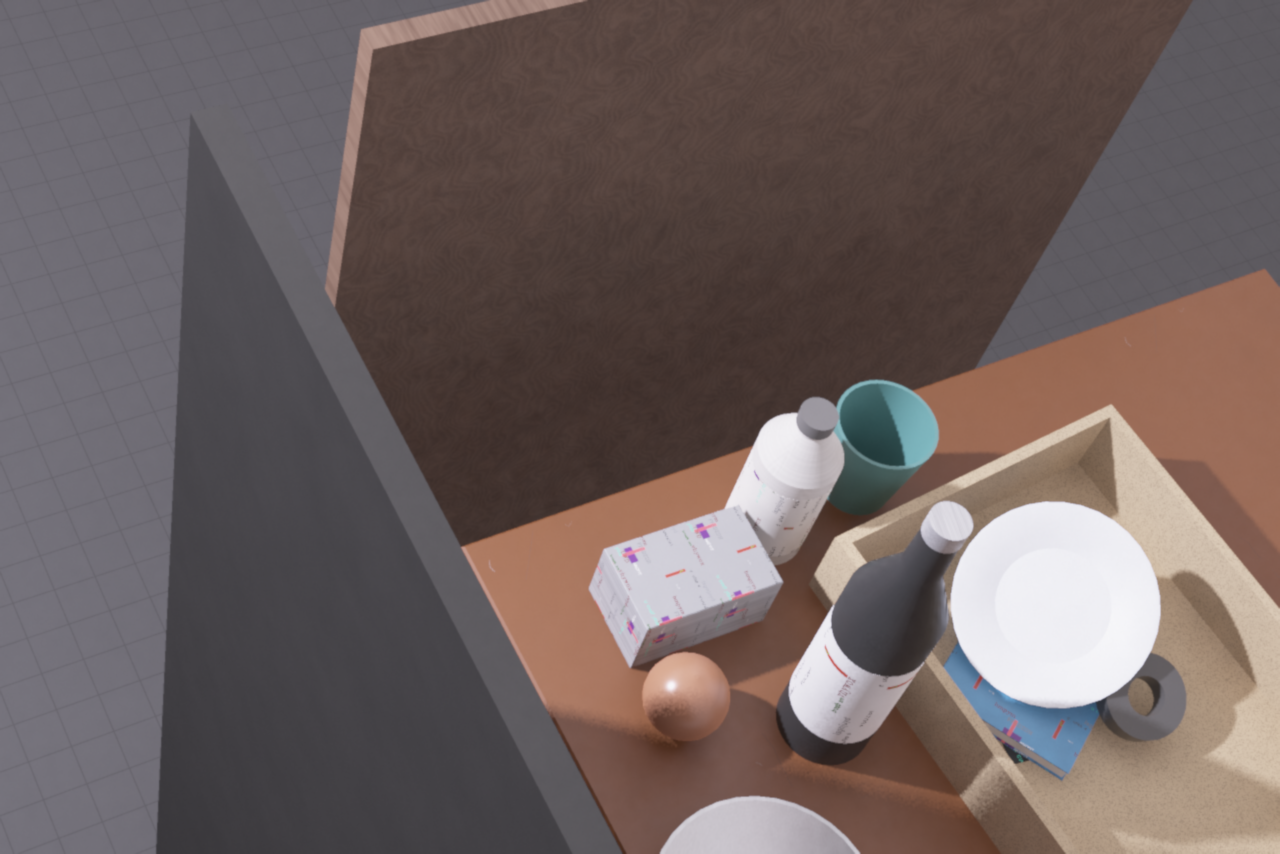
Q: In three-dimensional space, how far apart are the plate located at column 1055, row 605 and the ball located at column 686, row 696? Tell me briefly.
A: Roughly 0.33 m in a straight line.
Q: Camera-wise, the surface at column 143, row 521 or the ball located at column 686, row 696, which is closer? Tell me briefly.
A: Going with the ball located at column 686, row 696.
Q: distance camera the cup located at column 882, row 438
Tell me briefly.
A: Its depth is about 1.72 m.
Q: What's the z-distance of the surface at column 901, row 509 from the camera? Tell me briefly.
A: Maybe 1.63 m.
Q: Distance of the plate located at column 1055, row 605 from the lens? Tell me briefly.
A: Maybe 1.64 m.
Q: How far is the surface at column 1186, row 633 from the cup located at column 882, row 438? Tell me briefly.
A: Just about 0.30 m.
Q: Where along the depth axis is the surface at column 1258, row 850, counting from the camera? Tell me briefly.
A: Somewhere near 1.61 m.
